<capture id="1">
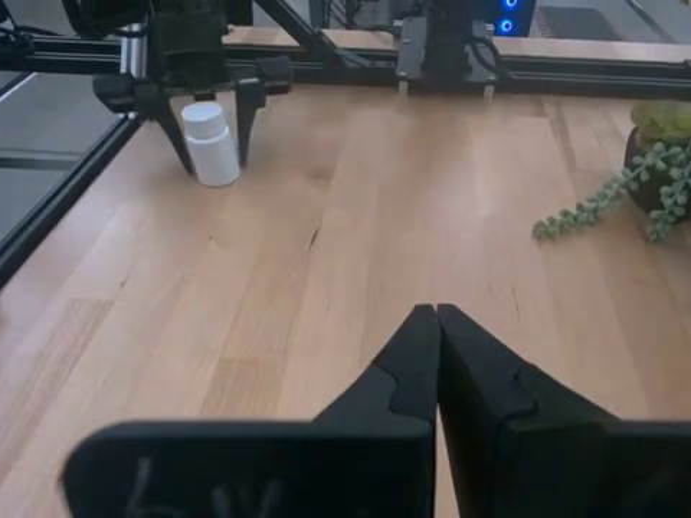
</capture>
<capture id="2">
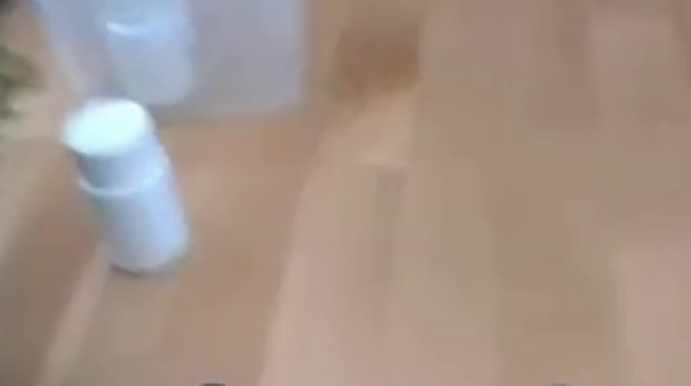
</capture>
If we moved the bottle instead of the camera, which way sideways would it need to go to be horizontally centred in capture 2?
right

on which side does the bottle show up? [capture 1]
left

